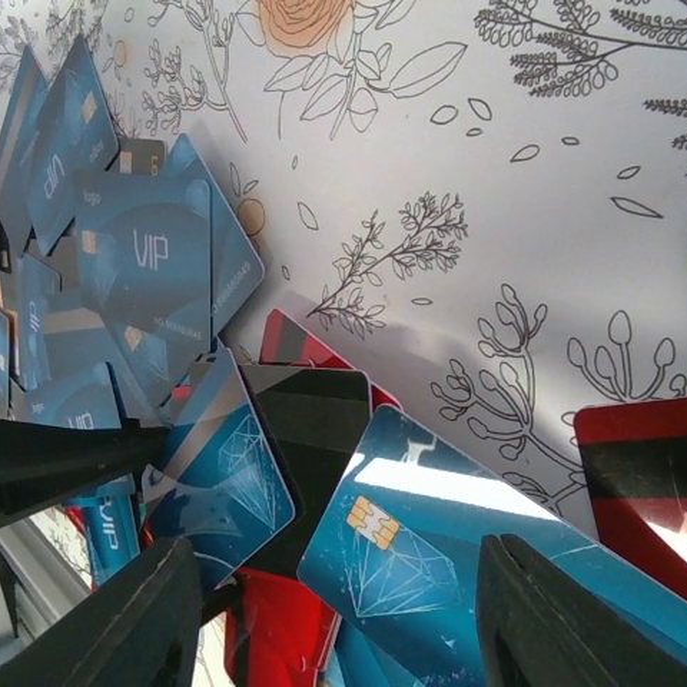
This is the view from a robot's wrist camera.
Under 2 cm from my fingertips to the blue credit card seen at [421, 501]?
No.
